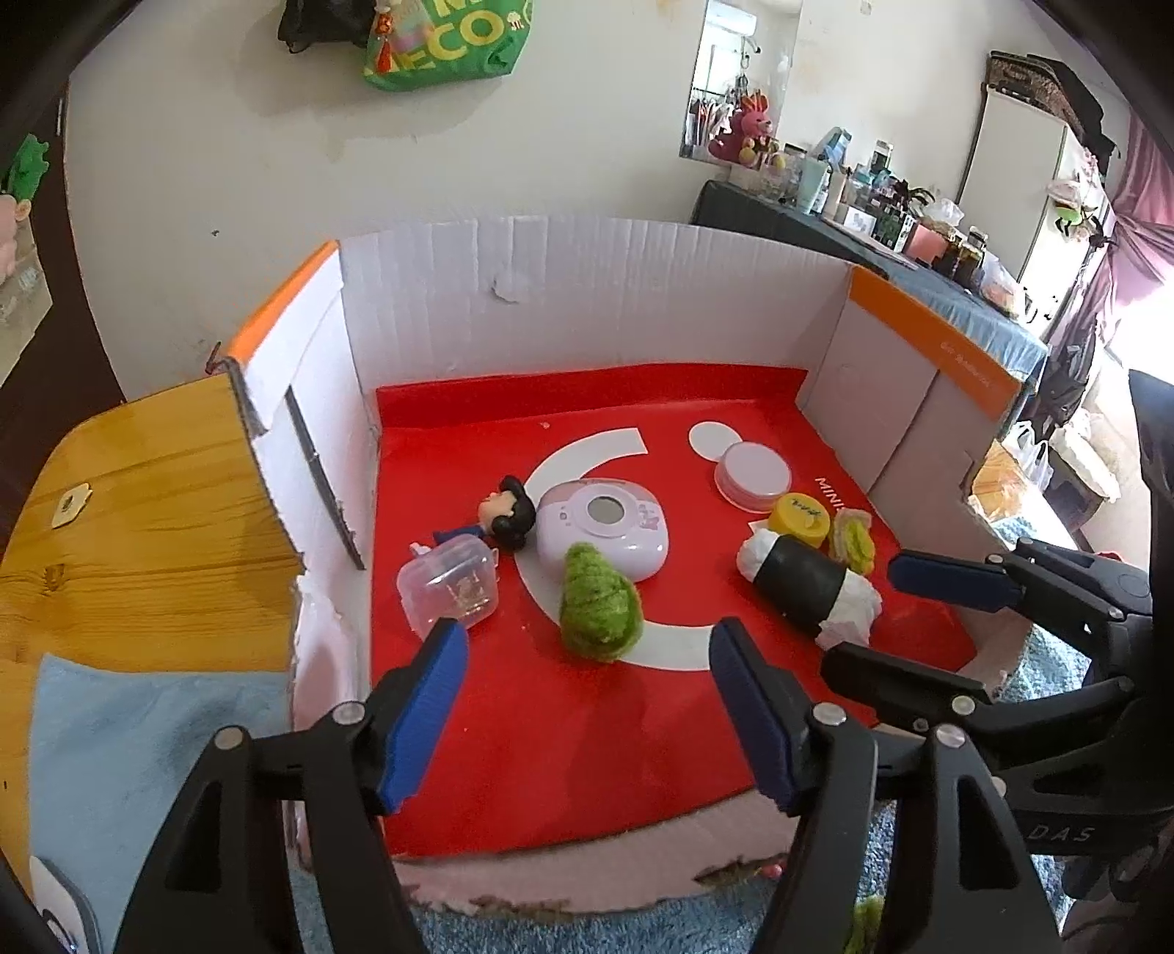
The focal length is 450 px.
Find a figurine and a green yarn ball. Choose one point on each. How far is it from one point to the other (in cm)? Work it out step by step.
Figurine: pixel (507, 514), depth: about 17.1 cm
Green yarn ball: pixel (601, 617), depth: about 13.5 cm
Offset in the image plane: about 4.7 cm
Depth offset = 17.1 - 13.5 = 3.6 cm
Straight-line distance = sqrt(offset in the image plane^2 + depth offset^2) = sqrt(4.7^2 + 3.6^2) = 5.9 cm
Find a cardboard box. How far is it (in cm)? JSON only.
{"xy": [907, 402], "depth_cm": 19.3}
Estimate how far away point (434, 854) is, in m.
0.099
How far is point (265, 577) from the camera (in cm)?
16.5
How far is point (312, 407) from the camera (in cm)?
12.6
